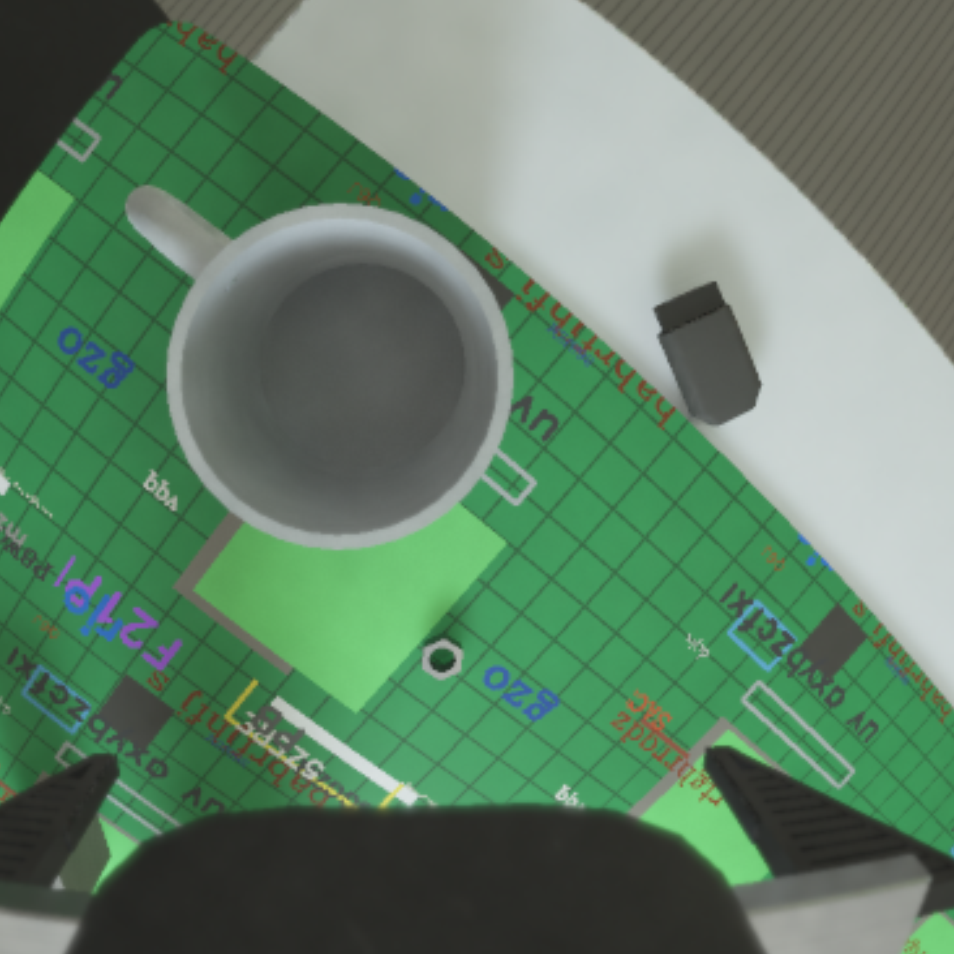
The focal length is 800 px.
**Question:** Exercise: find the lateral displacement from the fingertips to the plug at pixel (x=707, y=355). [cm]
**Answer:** Right: 9.3 centimetres

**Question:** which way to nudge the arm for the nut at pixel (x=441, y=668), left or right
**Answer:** Right

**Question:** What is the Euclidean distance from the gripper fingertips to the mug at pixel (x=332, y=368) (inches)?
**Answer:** 5.7 inches

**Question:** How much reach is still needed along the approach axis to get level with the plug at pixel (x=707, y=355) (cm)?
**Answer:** 12.4 centimetres

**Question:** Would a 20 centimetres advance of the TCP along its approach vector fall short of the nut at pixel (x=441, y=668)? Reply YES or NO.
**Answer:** NO

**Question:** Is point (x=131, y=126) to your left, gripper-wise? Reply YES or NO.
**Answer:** YES

